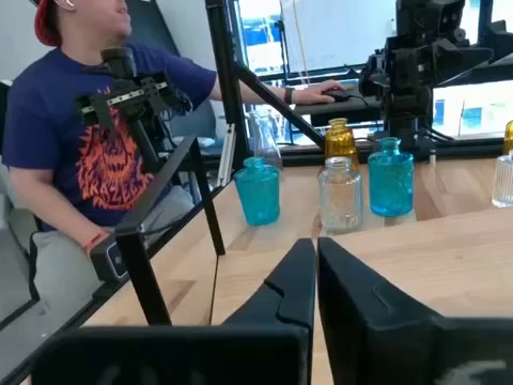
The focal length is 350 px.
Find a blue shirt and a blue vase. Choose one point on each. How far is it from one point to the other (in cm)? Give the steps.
Blue shirt: at (50, 142), depth ≈ 74.1 cm
Blue vase: at (392, 166), depth ≈ 48.7 cm
Difference across the image ≈ 65.9 cm
Depth difference = 74.1 − 48.7 = 25.4 cm
Distance = √(difference across the image² + depth difference²) = √(65.9² + 25.4²) = 70.6 cm
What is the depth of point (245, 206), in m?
0.534
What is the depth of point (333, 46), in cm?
311.3
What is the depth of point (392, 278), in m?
0.307
